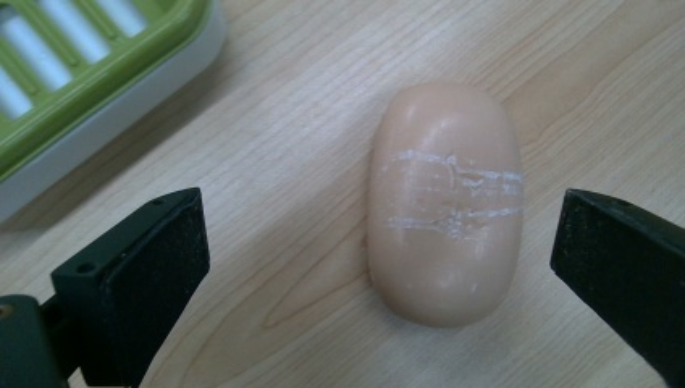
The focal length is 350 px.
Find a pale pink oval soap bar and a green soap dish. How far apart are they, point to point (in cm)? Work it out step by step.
Pale pink oval soap bar: at (446, 198), depth: about 12.3 cm
Green soap dish: at (70, 39), depth: about 13.6 cm
Gap in the image plane: about 15.5 cm
Depth gap = 13.6 - 12.3 = 1.3 cm
Distance = sqrt(gap in the image plane^2 + depth gap^2) = sqrt(15.5^2 + 1.3^2) = 15.6 cm
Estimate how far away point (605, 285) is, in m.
0.077
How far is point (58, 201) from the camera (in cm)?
13.6
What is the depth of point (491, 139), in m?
0.128
